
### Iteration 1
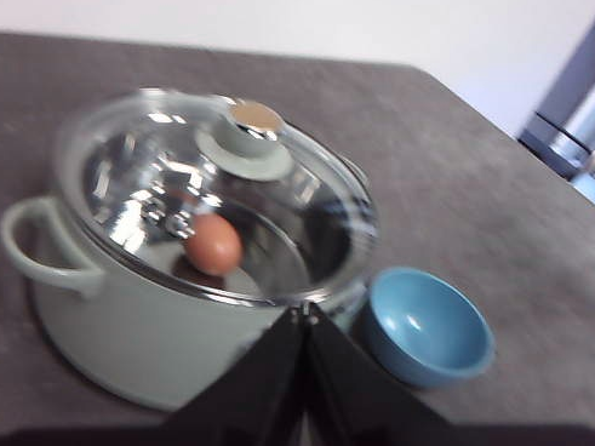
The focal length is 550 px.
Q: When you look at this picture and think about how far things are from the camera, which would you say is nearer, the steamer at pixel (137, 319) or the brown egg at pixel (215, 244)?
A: That's the steamer.

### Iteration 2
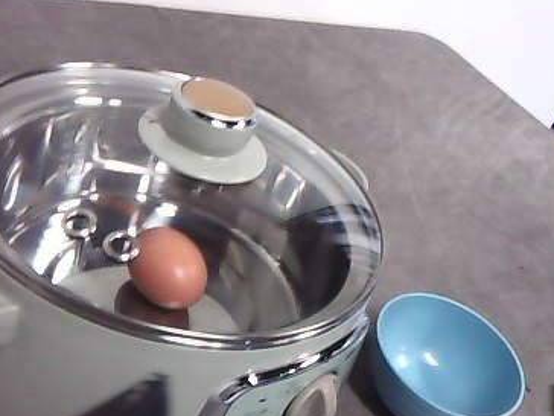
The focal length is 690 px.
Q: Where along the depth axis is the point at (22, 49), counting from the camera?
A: The point at (22, 49) sits about 0.720 metres away.

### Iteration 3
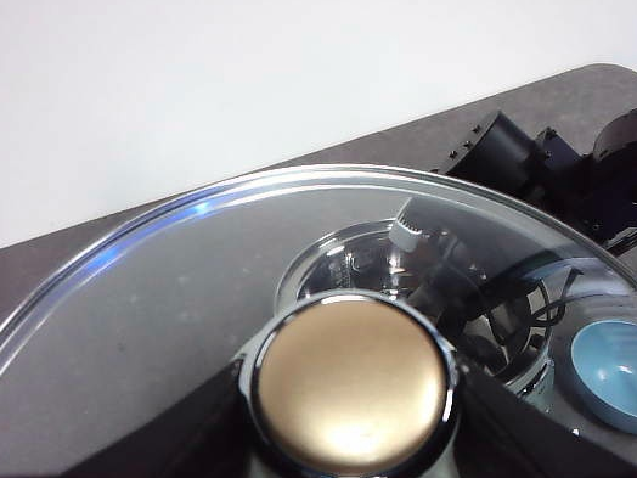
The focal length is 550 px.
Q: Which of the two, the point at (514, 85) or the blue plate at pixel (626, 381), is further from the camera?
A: The point at (514, 85) is further away.
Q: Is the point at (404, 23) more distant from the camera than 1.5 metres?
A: No.

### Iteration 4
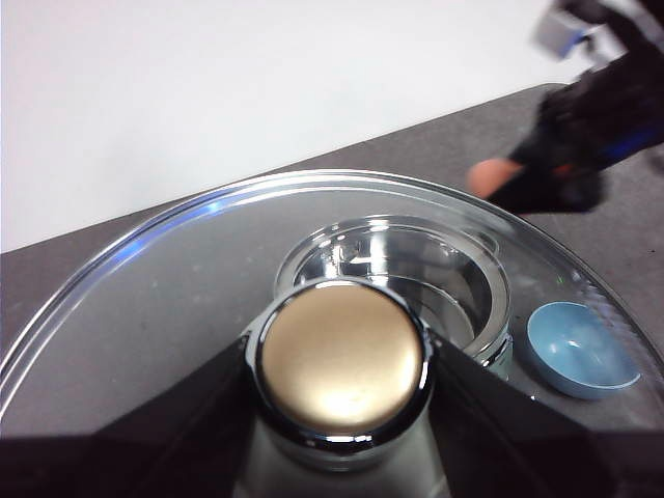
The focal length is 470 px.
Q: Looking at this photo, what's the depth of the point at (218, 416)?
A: Roughly 0.094 metres.
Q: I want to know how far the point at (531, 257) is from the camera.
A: That's 0.193 metres.
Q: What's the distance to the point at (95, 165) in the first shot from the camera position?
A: 0.382 metres.
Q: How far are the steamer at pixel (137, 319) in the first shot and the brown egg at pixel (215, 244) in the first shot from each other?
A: It comes to 0.120 metres.

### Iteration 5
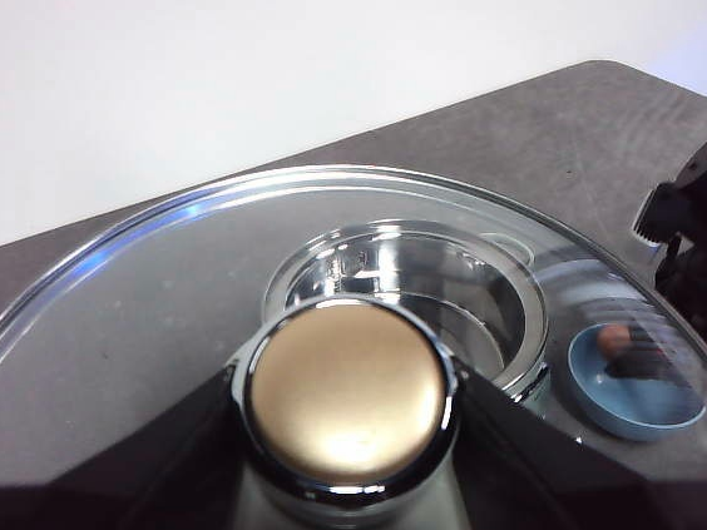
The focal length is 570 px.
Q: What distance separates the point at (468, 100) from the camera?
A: 1.052 metres from the camera.
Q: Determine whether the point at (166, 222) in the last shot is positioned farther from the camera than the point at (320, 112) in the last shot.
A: No.

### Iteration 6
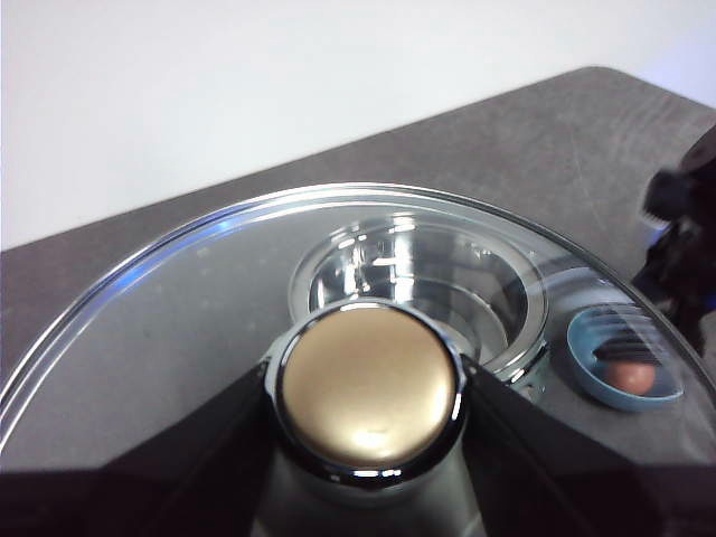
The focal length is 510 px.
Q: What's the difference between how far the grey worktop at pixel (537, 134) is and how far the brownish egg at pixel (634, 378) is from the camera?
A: Something like 0.458 metres.
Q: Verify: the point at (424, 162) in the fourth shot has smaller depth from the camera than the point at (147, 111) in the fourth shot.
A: No.
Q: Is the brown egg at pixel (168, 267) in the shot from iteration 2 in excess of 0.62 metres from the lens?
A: No.
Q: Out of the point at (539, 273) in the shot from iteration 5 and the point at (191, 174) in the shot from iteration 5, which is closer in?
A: The point at (539, 273) in the shot from iteration 5 sits closer.
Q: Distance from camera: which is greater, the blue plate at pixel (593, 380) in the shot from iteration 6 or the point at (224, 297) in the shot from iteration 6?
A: The blue plate at pixel (593, 380) in the shot from iteration 6, I'd say.
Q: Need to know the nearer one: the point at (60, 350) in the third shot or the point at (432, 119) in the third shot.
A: The point at (60, 350) in the third shot is nearer the lens.
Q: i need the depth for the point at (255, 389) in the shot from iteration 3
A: It's about 0.102 metres away.
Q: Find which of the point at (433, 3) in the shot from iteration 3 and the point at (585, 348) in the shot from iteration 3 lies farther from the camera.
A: The point at (433, 3) in the shot from iteration 3 is deeper.
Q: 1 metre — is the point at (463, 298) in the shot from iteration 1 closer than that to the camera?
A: Yes.
